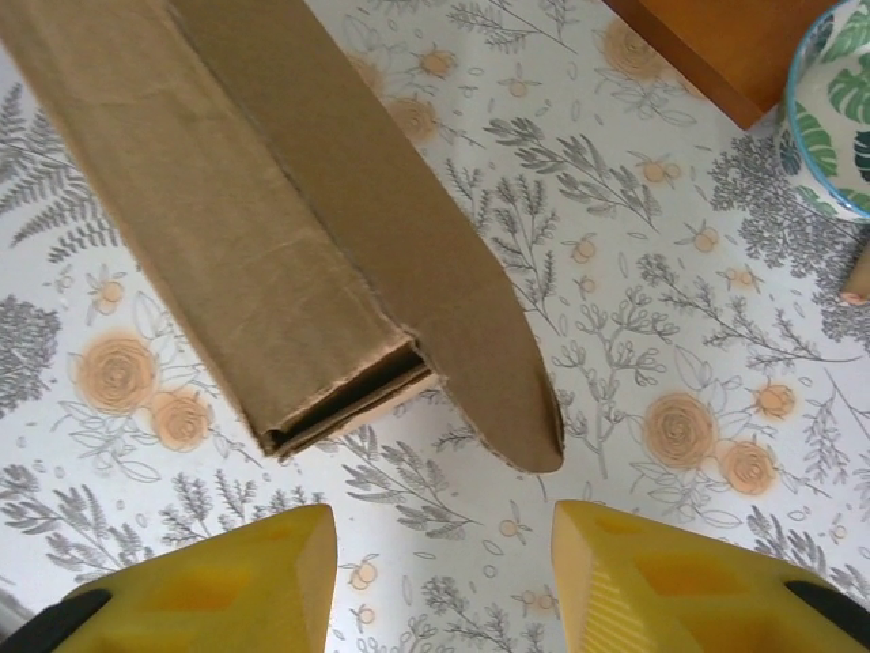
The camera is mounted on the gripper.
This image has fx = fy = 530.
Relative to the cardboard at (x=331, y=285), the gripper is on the right.
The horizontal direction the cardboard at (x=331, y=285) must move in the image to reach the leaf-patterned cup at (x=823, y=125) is right.
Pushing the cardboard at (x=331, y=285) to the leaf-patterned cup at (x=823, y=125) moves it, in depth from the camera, farther
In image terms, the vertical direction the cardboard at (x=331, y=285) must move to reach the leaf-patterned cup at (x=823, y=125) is up.
